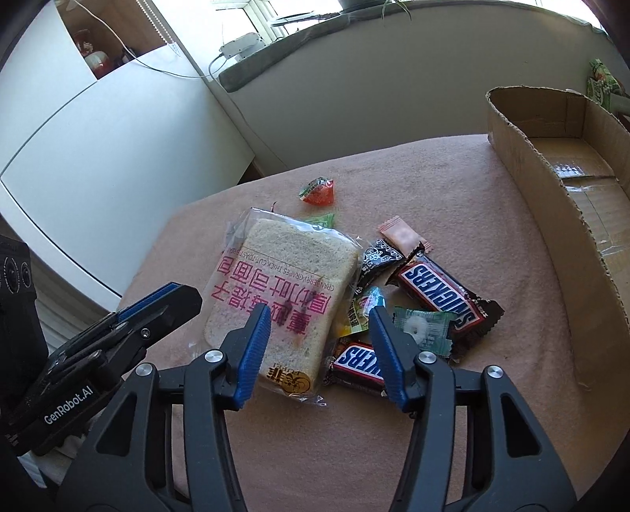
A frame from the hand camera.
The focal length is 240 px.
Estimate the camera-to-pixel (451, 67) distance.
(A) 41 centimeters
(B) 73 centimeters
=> (A) 41 centimeters
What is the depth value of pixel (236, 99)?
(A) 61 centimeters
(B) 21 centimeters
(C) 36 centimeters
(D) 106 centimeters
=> (A) 61 centimeters
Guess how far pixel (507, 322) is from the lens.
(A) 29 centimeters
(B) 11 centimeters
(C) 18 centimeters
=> (B) 11 centimeters
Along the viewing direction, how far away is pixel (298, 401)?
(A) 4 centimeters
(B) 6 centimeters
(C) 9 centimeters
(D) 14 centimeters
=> (D) 14 centimeters
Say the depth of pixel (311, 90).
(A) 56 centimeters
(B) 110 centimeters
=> (A) 56 centimeters
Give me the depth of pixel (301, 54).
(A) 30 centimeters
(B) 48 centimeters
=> (B) 48 centimeters
